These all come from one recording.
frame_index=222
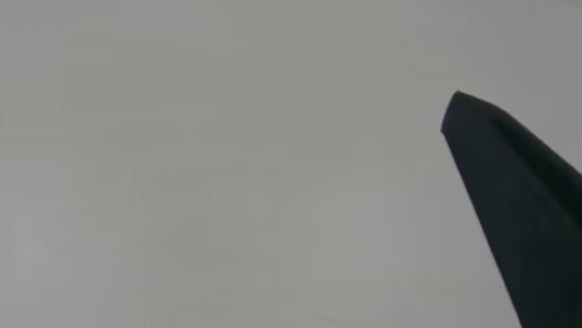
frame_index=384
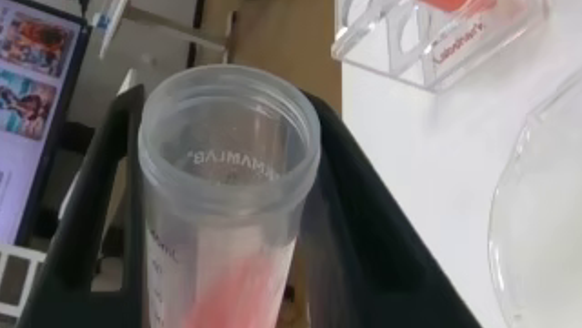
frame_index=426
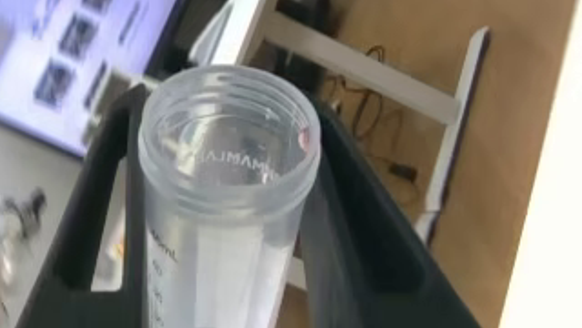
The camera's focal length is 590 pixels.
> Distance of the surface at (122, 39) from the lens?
Depth: 275.6 cm.
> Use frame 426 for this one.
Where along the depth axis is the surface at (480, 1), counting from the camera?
I'd estimate 201.8 cm.
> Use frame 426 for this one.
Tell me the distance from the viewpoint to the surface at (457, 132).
Depth: 180.1 cm.
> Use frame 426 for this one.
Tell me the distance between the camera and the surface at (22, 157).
The camera is 281.3 cm from the surface at (22, 157).
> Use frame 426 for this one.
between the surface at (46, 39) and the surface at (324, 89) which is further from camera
The surface at (324, 89), it's more distant.
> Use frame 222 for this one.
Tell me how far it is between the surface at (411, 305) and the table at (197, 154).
12.6 cm
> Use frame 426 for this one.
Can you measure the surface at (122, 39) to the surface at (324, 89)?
I get 103.8 cm.
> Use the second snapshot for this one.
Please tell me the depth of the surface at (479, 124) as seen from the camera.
33.7 cm.
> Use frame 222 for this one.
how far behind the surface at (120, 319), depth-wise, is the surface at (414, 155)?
9.3 cm, approximately.
